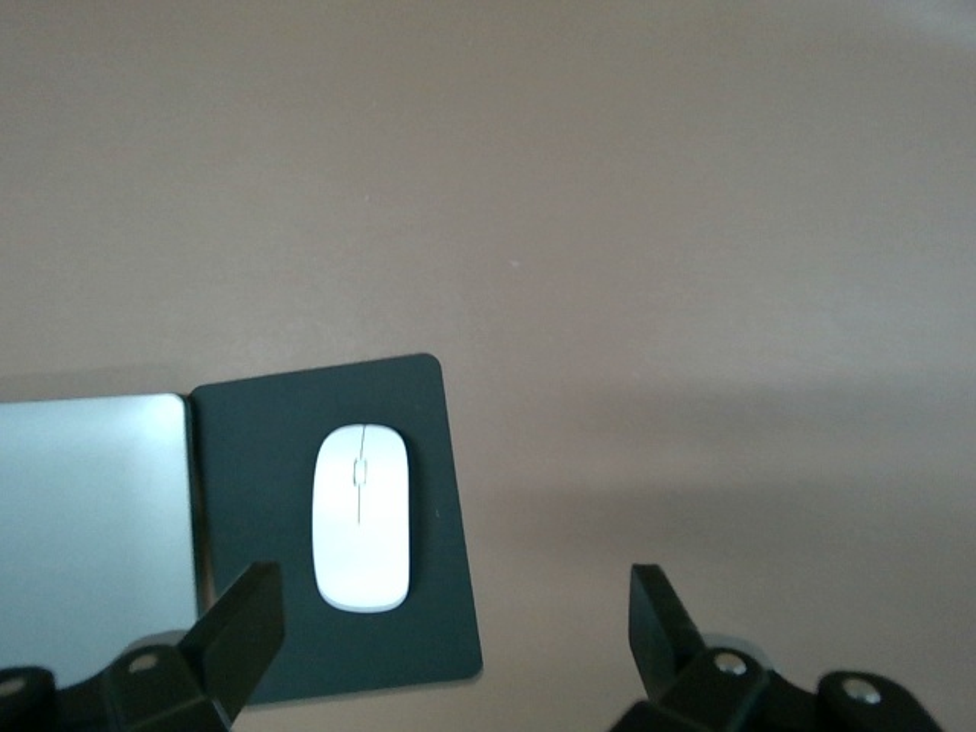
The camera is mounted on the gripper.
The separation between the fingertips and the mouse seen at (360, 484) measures 7.9 in.
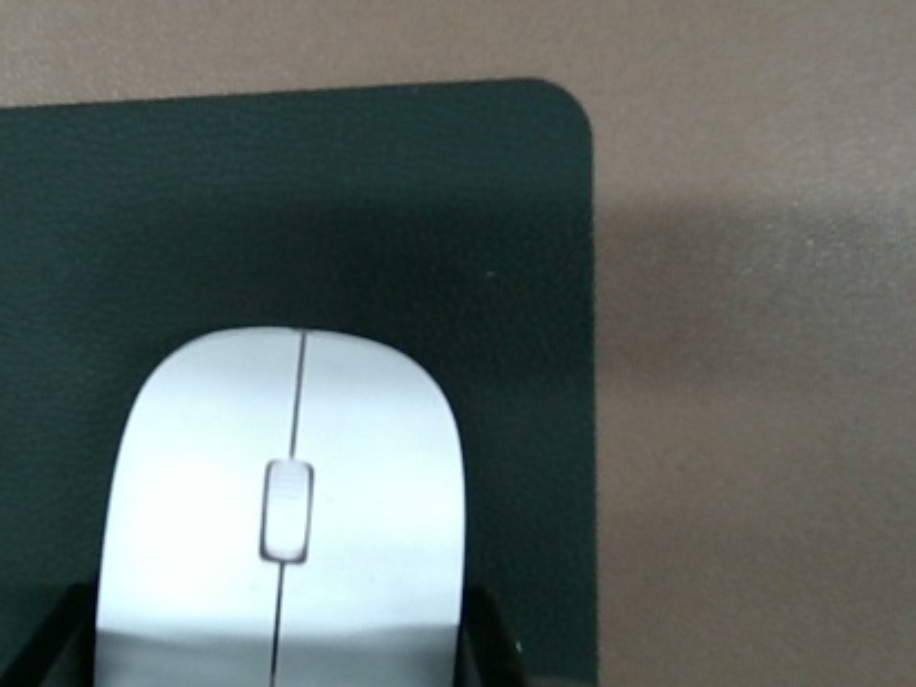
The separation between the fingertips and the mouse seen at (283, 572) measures 1.8 in.
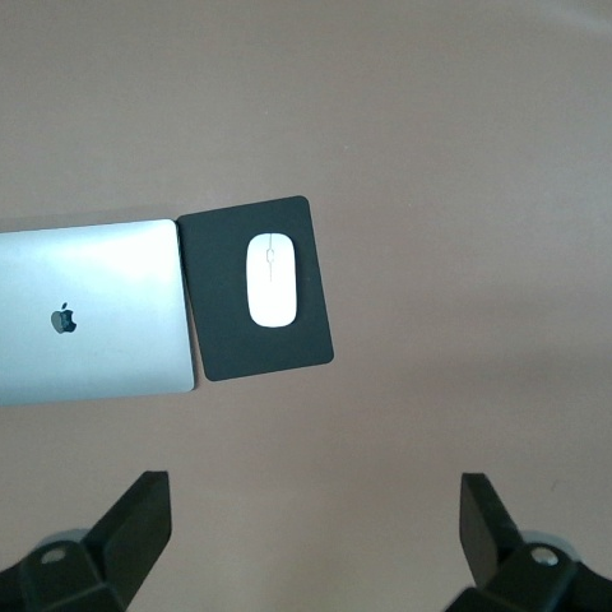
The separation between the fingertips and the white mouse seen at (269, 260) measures 17.6 in.
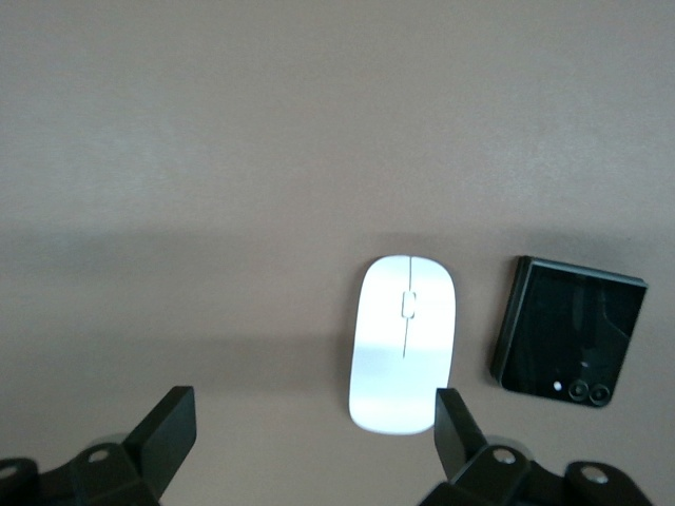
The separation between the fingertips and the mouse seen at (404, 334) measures 3.3 in.
